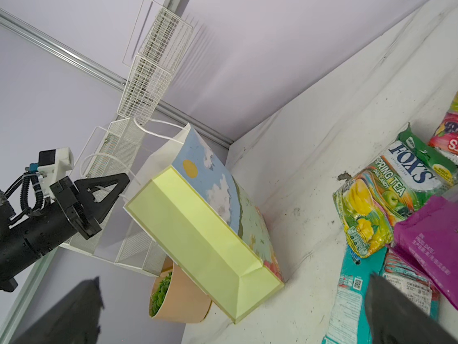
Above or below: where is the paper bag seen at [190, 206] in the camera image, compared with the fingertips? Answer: Above
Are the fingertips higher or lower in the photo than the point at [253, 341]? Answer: Higher
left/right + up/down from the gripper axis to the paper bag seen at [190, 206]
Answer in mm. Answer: 61 millimeters to the left; 191 millimeters down
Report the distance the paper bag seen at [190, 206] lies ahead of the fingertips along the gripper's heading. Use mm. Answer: Approximately 267 millimeters
